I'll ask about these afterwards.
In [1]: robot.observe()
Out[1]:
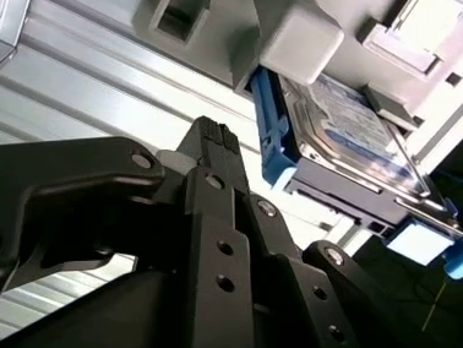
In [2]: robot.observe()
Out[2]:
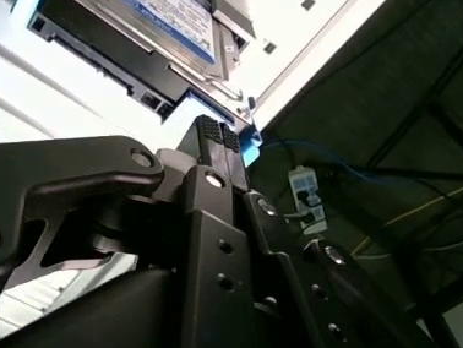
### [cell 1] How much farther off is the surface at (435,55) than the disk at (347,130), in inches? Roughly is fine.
3 in.

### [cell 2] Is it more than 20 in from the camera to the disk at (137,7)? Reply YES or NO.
NO.

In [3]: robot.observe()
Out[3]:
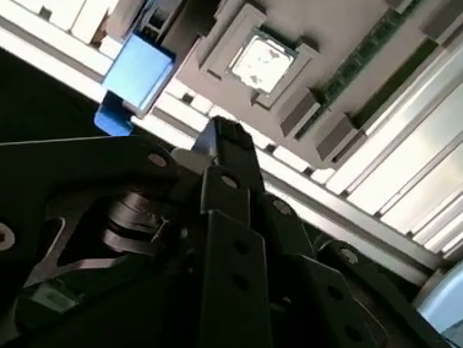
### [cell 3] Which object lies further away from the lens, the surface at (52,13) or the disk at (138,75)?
The surface at (52,13).

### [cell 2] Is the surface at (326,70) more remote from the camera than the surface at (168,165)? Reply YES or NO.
YES.

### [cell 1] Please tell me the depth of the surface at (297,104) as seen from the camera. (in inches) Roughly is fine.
11 in.

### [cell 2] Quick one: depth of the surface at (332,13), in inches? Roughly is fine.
14 in.

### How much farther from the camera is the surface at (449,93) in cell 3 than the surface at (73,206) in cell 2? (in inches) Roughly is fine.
11 in.

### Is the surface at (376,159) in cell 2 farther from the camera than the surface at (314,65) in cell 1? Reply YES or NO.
YES.

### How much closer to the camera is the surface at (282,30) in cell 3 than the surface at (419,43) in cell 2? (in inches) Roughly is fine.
35 in.

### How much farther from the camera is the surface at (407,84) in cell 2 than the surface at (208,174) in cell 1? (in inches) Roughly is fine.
46 in.

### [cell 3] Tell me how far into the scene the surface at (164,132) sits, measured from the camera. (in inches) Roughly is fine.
15 in.

